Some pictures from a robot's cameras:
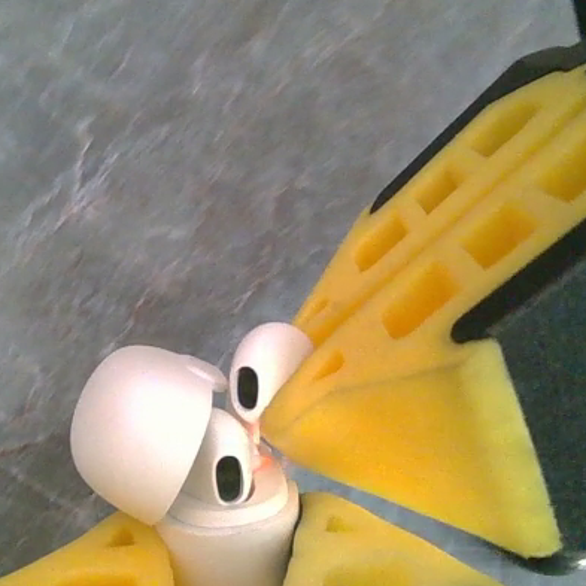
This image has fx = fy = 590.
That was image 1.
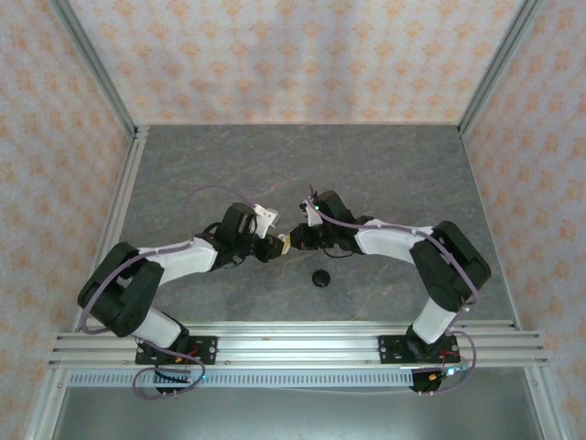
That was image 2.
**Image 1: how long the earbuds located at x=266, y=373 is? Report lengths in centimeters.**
1.5 cm

